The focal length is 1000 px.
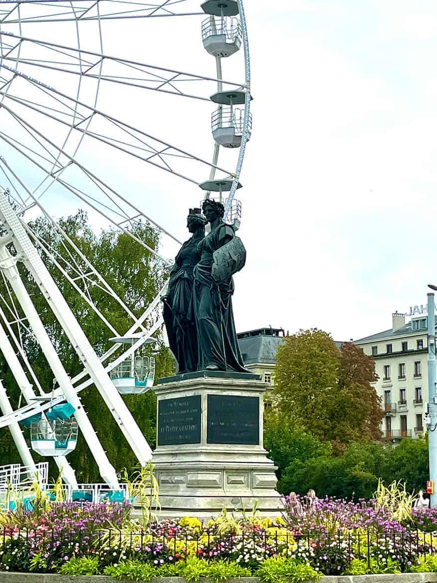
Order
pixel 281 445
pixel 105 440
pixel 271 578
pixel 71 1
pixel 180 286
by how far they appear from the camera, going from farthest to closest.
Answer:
pixel 281 445 → pixel 105 440 → pixel 71 1 → pixel 180 286 → pixel 271 578

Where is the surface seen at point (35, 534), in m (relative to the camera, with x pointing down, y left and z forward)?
(3.39, 2.56, 14.09)

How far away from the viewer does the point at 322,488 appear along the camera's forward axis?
5663cm

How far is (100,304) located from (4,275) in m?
20.3

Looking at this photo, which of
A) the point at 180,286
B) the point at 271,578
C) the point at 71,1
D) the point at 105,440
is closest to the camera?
the point at 271,578

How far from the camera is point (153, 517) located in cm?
1559

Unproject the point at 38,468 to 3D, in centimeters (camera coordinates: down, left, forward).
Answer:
(643, 653, 3659)

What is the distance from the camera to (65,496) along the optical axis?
82.6 feet

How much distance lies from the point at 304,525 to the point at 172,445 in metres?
3.69

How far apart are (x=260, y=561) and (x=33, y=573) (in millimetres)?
3051

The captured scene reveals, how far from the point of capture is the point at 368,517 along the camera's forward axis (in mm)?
14988

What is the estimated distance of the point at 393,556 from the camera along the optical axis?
1405cm

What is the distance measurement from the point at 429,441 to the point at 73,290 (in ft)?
75.0

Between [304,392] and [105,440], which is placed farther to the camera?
[304,392]

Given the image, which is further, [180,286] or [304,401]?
[304,401]

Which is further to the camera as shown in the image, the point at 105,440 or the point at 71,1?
the point at 105,440

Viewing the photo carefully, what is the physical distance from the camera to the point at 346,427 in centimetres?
6453

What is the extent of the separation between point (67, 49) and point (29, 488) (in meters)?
13.6

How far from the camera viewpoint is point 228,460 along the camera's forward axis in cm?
1672

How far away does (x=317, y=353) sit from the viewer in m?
64.9

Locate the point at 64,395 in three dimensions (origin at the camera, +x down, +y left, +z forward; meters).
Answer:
(2.92, 4.35, 28.42)

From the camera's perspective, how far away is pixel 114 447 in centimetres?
4453

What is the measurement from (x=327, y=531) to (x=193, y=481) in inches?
119
